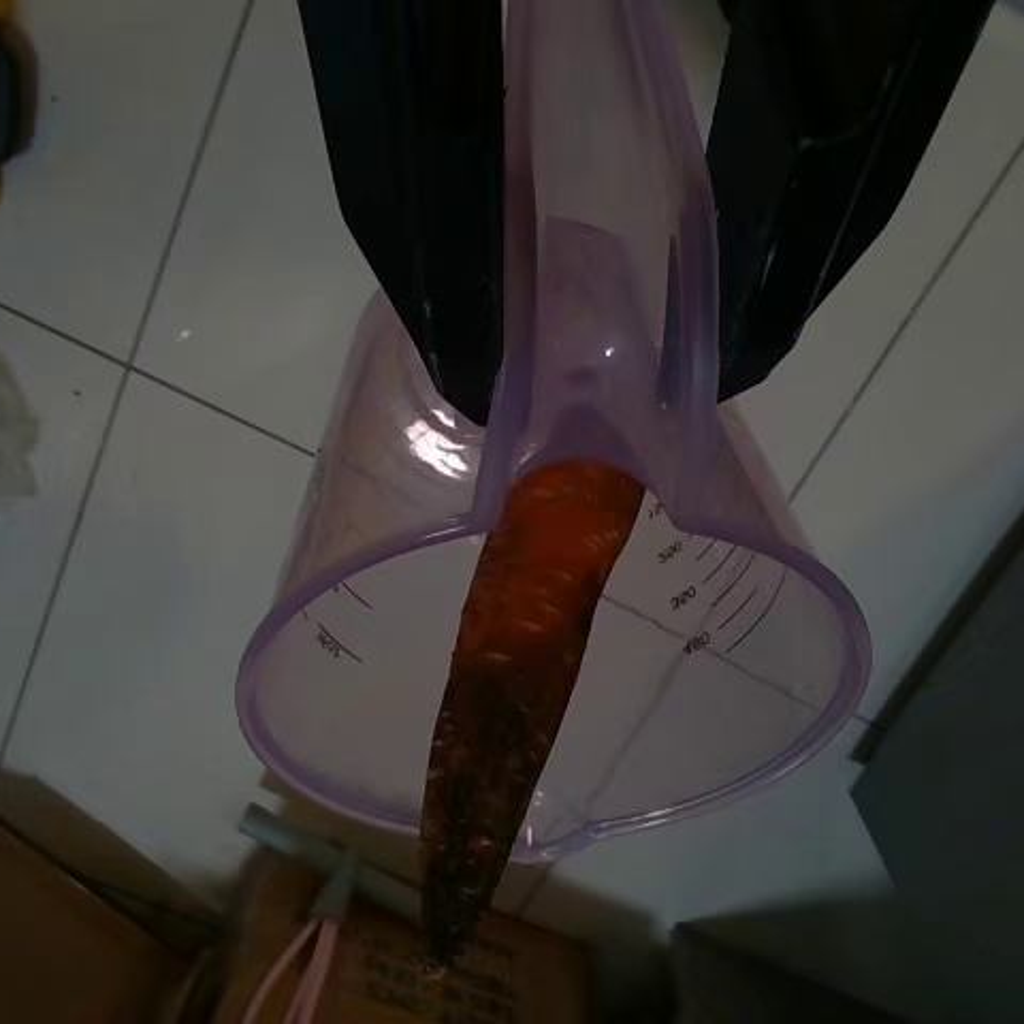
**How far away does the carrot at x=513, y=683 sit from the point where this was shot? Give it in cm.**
Approximately 9.6 cm.

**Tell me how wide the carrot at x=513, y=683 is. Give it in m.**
0.015 m wide.

